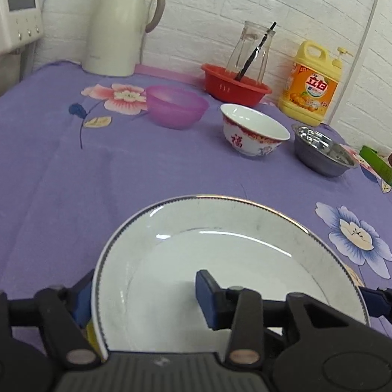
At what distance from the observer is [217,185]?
0.321m

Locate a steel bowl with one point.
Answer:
(322, 150)

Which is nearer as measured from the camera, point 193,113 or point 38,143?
point 38,143

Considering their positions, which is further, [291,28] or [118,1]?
[291,28]

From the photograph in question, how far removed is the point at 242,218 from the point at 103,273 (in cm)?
11.3

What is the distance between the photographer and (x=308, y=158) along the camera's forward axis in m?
0.452

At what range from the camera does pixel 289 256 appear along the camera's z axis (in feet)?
0.657

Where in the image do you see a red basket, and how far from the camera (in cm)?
[236,85], 59.1 cm

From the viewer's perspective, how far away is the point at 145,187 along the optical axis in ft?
0.905

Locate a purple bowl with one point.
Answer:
(176, 105)

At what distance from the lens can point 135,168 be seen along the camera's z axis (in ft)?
0.975

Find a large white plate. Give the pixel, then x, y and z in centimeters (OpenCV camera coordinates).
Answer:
[230, 255], at (2.4, 4.1, 18.9)

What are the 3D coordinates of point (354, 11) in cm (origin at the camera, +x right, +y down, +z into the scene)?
(53.3, -59.8, 64.5)

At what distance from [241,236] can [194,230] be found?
0.037m

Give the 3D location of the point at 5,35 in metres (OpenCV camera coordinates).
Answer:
(-0.359, -0.323, 0.383)

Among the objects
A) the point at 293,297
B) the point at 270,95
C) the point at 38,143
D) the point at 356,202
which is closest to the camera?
the point at 293,297

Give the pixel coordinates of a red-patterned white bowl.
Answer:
[255, 130]

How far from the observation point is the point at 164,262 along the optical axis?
0.546ft

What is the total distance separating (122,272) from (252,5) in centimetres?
77.8

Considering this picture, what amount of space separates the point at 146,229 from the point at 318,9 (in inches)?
33.99

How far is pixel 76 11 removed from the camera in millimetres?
564

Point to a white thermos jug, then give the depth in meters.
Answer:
(118, 23), 0.508 meters

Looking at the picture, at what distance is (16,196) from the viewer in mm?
208
